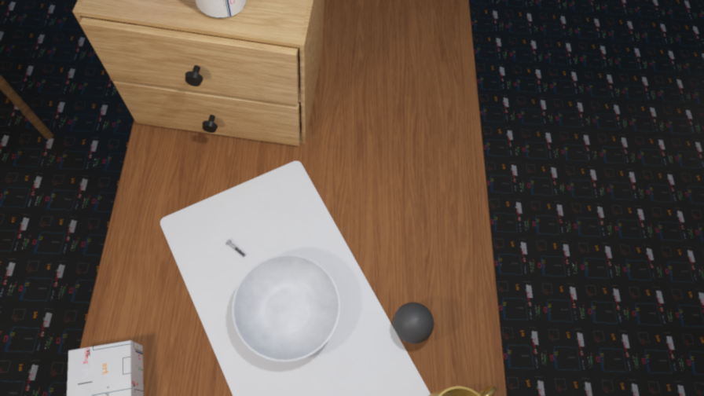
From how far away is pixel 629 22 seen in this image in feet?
7.40

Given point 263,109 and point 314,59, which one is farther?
point 314,59

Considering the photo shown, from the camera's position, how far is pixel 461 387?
740mm

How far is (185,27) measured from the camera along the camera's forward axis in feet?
2.40

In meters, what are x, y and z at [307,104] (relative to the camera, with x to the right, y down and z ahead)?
(-0.081, -0.170, 0.922)

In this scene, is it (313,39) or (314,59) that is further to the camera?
(314,59)

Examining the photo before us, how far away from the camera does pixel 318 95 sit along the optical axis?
104.0 centimetres

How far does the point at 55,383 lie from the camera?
147.8 centimetres

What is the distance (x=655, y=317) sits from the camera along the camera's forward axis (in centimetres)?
170.3

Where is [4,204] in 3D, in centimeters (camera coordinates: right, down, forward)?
(-116.4, 2.2, 168.7)

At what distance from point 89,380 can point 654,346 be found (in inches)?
66.16

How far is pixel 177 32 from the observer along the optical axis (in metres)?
0.74

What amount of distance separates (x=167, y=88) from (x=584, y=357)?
149.3cm

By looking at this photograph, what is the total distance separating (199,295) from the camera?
33.62 inches

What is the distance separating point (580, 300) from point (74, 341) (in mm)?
1629

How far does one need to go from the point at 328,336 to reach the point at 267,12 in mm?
509

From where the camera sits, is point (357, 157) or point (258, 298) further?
point (357, 157)
